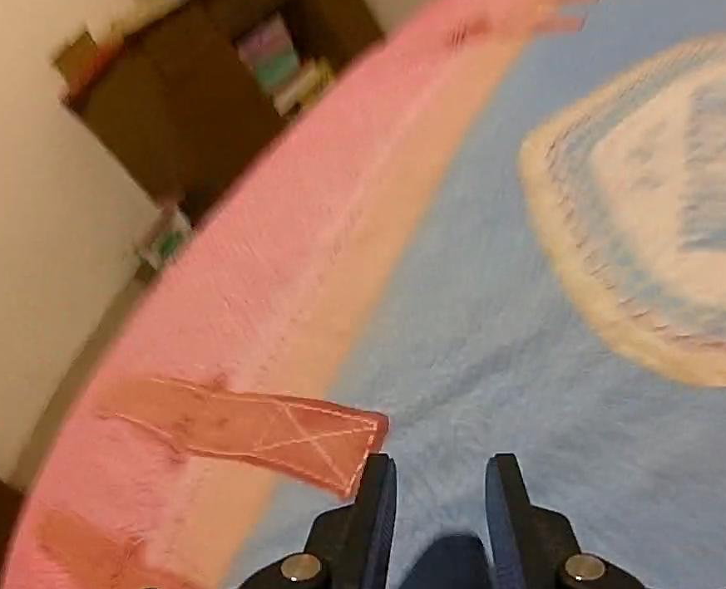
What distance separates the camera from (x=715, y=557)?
12.7 cm

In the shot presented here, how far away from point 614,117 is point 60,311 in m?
1.931

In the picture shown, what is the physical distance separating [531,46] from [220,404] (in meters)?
0.428

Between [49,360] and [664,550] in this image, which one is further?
[49,360]

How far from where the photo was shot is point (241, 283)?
15.03 inches

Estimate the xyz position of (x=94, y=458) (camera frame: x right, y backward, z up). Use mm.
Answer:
(-211, -338, -119)

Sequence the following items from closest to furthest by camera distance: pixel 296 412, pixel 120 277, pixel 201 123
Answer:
pixel 296 412 → pixel 201 123 → pixel 120 277

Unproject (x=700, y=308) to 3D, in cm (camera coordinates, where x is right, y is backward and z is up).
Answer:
(15.3, -19.6, -0.4)

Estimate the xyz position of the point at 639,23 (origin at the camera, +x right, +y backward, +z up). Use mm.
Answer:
(259, -397, 277)

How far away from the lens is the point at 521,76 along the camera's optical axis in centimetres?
41.0

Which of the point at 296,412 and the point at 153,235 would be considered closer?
the point at 296,412

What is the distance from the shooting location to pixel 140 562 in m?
0.252

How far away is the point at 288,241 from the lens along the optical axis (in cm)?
38.7

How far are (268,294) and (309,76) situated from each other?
71.87 inches

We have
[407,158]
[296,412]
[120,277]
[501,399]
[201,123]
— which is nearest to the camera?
[501,399]

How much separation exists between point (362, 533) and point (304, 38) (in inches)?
87.56

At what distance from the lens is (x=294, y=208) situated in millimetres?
418

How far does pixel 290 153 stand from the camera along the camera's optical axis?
513mm

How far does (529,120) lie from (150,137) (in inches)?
63.60

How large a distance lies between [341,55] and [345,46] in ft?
0.143

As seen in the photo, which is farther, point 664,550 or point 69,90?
point 69,90

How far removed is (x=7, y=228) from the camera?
153.9cm

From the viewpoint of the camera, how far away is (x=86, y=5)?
5.402 ft
